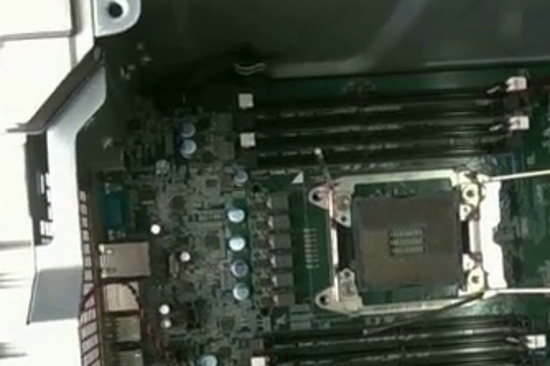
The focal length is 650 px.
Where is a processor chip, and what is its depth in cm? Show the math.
Pixel: (405, 238)
Edges: (354, 244), (459, 236)
Span in the image = √((459 − 354)² + (244 − 236)²) = 105 px
True span ≈ 5.8 cm
Depth = focal length × true span / span in the image = 650 × 5.8 / 105 = 35.9 cm
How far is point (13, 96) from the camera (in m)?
0.205
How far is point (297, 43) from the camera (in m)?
0.297
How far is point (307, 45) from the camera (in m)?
0.302
